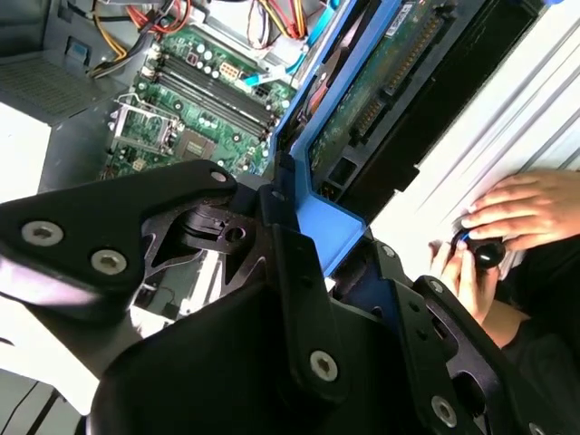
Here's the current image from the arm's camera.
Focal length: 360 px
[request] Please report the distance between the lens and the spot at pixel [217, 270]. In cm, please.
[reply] 48.0
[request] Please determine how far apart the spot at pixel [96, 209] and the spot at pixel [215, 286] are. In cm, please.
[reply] 39.1
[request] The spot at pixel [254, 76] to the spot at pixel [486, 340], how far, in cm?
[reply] 31.0
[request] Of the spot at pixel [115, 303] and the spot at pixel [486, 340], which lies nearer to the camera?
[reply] spot at pixel [115, 303]
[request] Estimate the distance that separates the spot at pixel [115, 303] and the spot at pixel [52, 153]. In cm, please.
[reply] 30.3
